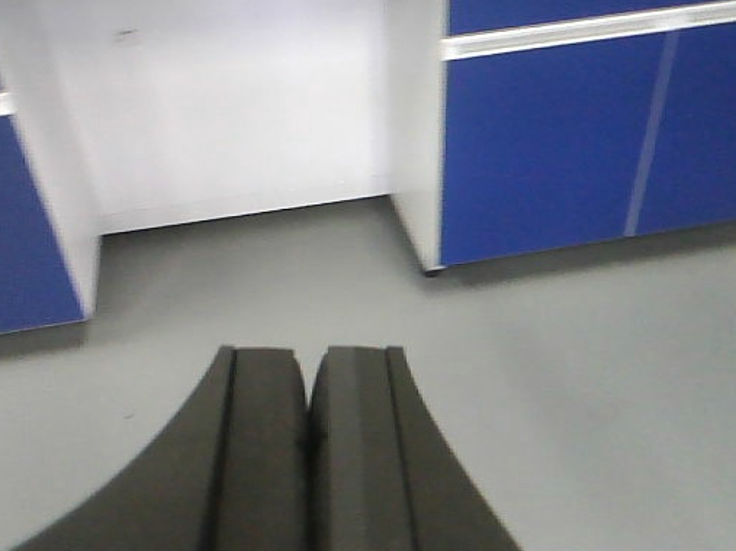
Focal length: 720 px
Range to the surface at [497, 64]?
~1.090 metres
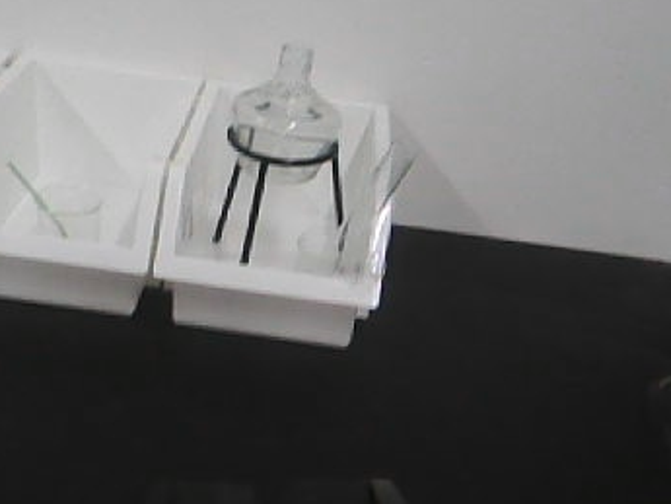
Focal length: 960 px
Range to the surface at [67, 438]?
~0.550 metres
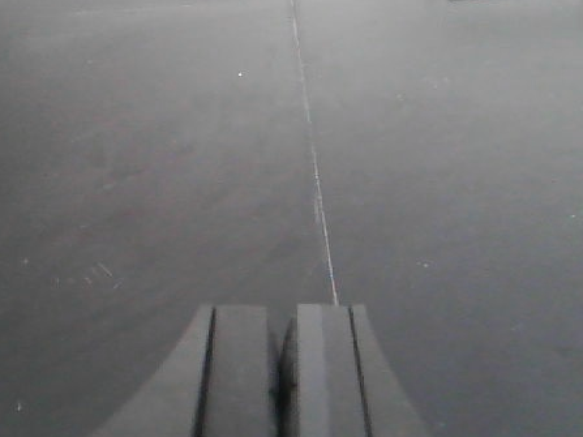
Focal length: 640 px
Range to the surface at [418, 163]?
~0.389 metres
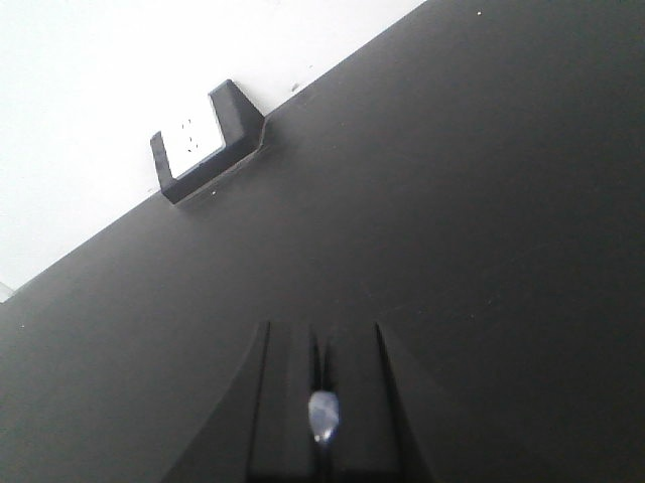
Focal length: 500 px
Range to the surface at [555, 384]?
~0.203 metres
